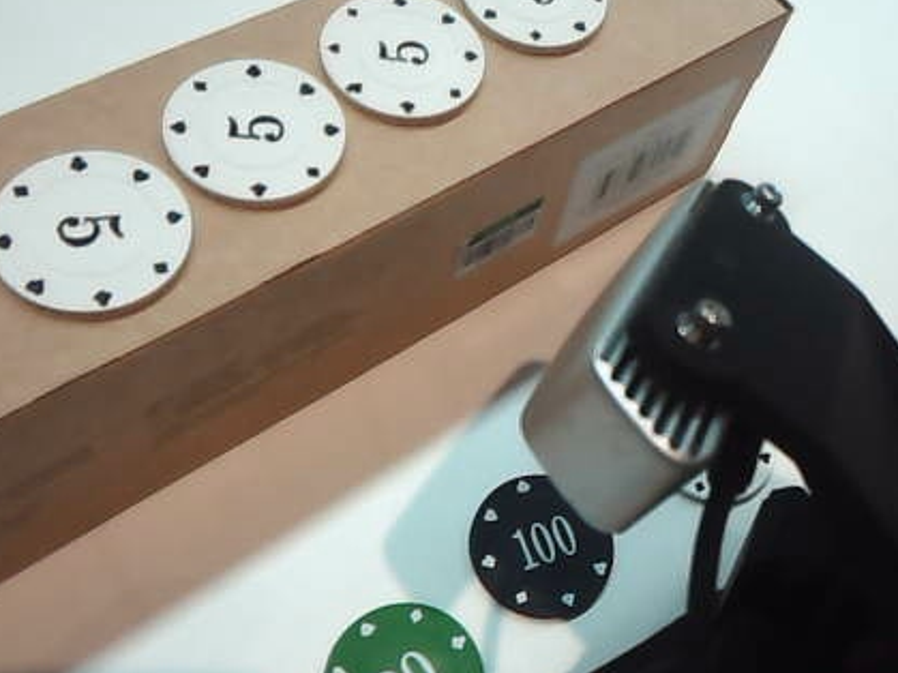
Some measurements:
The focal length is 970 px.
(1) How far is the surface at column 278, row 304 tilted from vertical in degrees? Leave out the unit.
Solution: 3
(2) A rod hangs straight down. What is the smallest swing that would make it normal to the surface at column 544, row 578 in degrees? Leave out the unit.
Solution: 2
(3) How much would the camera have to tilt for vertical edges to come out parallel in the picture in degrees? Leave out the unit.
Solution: 61
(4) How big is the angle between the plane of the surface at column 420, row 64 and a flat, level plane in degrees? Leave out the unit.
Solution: 0
